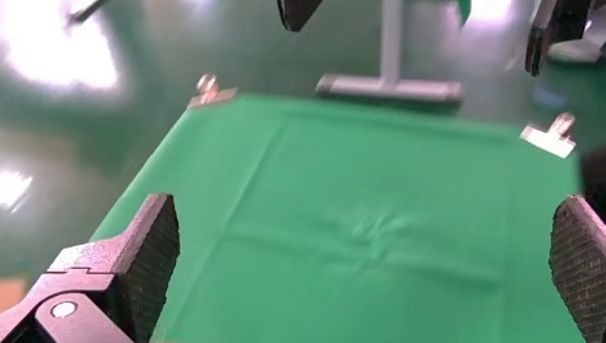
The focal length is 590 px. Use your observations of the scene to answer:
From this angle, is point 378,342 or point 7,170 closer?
point 378,342

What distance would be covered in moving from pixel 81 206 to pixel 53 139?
1.320ft

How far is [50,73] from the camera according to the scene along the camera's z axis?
252.8cm

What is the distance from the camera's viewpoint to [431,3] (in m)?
2.792

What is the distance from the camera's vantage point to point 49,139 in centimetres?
219.4

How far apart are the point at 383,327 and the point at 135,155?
1674mm

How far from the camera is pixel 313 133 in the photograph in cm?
84.3

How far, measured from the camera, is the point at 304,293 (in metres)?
0.636

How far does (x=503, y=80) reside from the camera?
2.298m

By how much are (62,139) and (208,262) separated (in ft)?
5.646

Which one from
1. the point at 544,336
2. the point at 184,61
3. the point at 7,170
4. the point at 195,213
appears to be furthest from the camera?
the point at 184,61

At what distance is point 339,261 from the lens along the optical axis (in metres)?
0.666

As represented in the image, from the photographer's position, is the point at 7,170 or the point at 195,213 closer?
the point at 195,213

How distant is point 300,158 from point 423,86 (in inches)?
58.36

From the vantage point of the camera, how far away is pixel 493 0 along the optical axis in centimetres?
280.5

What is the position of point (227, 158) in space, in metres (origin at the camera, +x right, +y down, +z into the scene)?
(-0.102, -0.018, 0.807)

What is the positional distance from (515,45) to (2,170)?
81.78 inches

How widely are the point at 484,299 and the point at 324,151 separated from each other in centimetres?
30.5

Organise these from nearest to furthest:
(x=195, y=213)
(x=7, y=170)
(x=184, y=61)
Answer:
(x=195, y=213) < (x=7, y=170) < (x=184, y=61)

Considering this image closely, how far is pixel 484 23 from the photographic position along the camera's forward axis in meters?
2.630

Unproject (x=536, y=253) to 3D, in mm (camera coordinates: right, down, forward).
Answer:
(271, 95, 662)

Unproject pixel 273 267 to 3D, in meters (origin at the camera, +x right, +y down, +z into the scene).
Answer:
(-0.033, 0.109, 0.665)

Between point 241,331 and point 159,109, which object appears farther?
point 159,109
